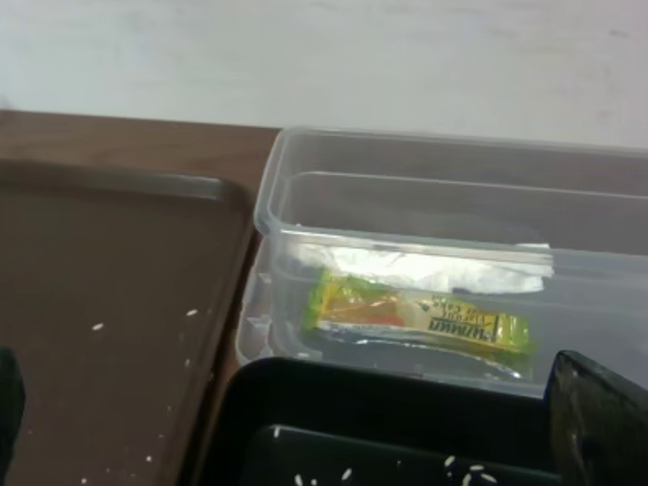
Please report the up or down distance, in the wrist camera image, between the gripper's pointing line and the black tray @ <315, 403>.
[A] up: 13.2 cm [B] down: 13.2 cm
[B]
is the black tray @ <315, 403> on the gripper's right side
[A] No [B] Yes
[B]
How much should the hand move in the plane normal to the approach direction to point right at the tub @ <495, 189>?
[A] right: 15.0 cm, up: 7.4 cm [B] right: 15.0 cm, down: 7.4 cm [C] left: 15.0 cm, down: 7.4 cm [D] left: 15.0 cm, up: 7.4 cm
[B]
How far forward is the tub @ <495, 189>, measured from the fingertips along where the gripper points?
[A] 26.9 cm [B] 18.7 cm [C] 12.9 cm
[A]
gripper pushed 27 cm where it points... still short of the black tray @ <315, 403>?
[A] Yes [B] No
[B]
